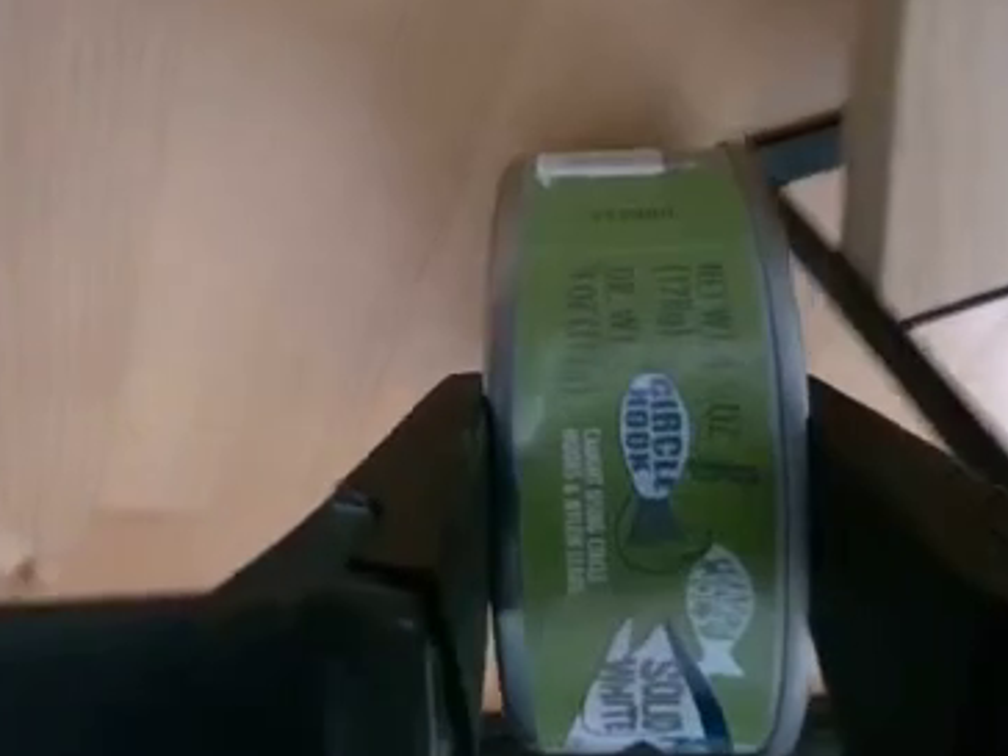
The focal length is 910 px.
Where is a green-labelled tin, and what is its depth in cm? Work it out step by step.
Location: (646, 353)
Edge pixels: (500, 455), (802, 452)
Apparent size = √((802 − 500)² + (455 − 452)²) = 302 px
Physical size ≈ 3.0 cm
Depth = focal length × physical size / apparent size = 910 × 3.0 / 302 = 9.0 cm
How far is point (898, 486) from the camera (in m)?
0.075
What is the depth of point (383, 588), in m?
0.061
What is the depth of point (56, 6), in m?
0.124
